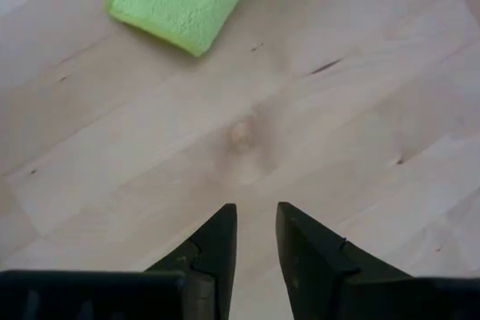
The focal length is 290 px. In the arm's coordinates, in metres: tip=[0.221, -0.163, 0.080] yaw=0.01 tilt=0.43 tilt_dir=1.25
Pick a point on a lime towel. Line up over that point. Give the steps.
Lime towel: pixel (174, 18)
Spot straight below the gripper: (222, 198)
Offset right in the picture ≈ -0.032 m
Offset up in the picture ≈ 0.121 m
Picture right, in the arm's axes = (cos(yaw), sin(yaw)) = (cos(0.01), sin(0.01)) = (1.000, 0.010)
Picture up, in the arm's axes = (-sin(yaw), cos(yaw)) = (-0.010, 1.000)
Move = offset right * picture right + offset up * picture up = -0.032 * (1.000, 0.010) + 0.121 * (-0.010, 1.000) = (-0.033, 0.121) m
Target = tip + move = (0.221, -0.163) + (-0.033, 0.121) = (0.188, -0.042) m
Distance to move = sqrt((-0.033)^2 + 0.121^2) = 0.125 m
Lined up to begin with (within 0.02 m)? 0.125 >= 0.02, so no
